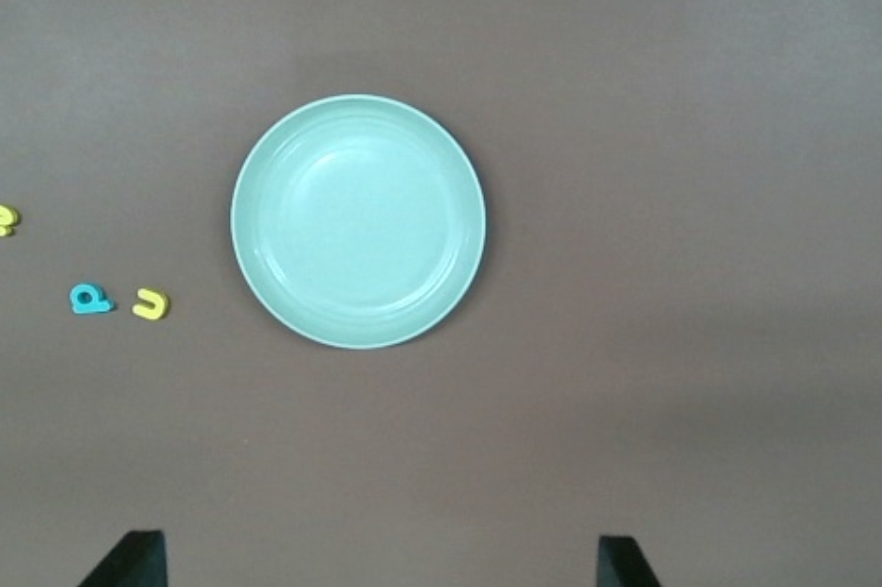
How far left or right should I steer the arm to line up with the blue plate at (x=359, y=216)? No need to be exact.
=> 5 cm to the left
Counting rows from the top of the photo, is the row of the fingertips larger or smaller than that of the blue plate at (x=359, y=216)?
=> Larger
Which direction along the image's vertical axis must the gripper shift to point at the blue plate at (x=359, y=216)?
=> Up
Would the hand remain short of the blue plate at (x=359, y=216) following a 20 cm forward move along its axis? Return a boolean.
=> True
